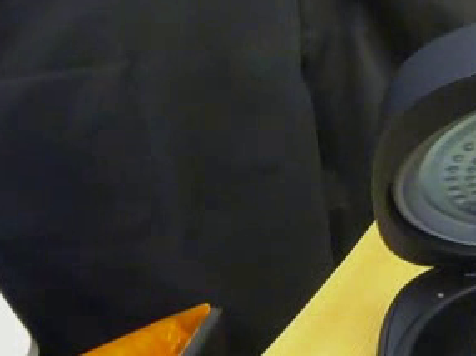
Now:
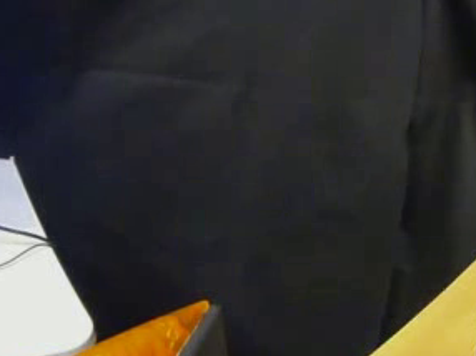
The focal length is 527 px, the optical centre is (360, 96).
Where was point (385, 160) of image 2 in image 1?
[289, 105]
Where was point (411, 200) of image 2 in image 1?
[330, 139]
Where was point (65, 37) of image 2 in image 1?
out of view
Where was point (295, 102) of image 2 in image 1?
[180, 67]
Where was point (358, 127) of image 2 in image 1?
[252, 78]
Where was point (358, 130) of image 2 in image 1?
[253, 81]
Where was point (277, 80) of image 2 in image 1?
[156, 49]
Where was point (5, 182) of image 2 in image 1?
out of view
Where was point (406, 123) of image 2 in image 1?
[302, 64]
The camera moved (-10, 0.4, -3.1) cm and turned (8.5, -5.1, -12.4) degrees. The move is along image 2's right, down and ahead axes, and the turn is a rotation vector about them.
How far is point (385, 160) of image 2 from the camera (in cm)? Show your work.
Match in image 1: (289, 105)
Lens distortion: too large to triangulate
Estimated depth ≈ 91.4 cm
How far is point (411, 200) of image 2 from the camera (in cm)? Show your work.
Match in image 1: (330, 139)
Lens distortion: too large to triangulate
Estimated depth ≈ 96.6 cm
